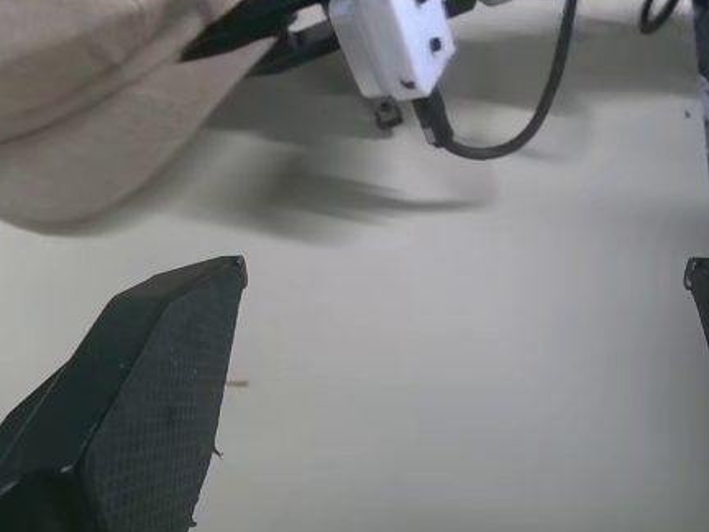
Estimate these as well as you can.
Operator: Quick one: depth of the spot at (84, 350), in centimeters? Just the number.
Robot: 7.3
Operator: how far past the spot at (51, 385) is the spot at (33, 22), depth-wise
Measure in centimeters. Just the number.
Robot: 17.5
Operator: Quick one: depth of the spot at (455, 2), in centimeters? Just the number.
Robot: 27.6
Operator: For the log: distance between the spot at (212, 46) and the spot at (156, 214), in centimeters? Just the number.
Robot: 8.0
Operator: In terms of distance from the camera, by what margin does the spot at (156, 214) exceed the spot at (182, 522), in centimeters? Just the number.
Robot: 22.1
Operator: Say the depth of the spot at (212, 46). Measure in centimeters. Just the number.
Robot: 28.5
